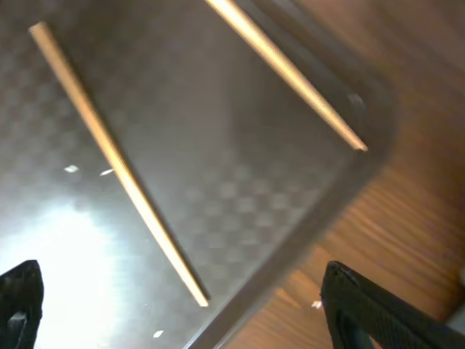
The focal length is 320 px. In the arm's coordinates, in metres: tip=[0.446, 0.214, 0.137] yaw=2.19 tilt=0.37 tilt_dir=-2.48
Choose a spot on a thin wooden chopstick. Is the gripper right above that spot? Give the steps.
Thin wooden chopstick: at (40, 30)
Going straight down, the gripper lands at: (190, 207)
Error right in the image ~ -0.111 m
Error up in the image ~ 0.131 m
Image right, in the arm's axes = (cos(yaw), sin(yaw)) = (cos(2.19), sin(2.19)) = (-0.580, 0.814)
Image up, in the arm's axes = (-sin(yaw), cos(yaw)) = (-0.814, -0.580)
Move = error right * image right + error up * image up = -0.111 * (-0.580, 0.814) + 0.131 * (-0.814, -0.580) = (-0.042, -0.166) m
Target = tip + move = (0.446, 0.214) + (-0.042, -0.166) = (0.404, 0.048) m
Distance to move = sqrt((-0.042)**2 + (-0.166)**2) = 0.171 m
Lined up (within 0.02 m)? 0.171 >= 0.02, so no
